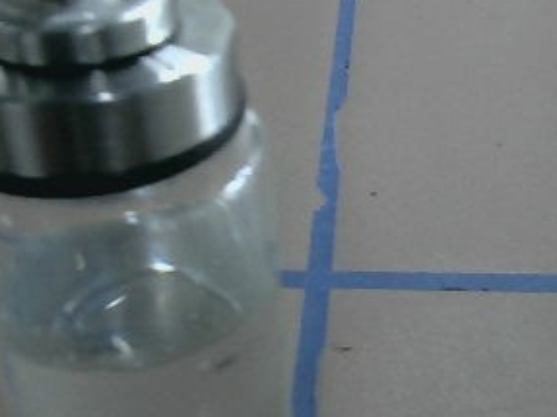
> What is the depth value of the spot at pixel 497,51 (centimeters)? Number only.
49.8
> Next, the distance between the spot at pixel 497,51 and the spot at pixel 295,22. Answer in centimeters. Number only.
12.1
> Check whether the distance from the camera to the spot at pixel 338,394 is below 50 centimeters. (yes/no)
Yes.
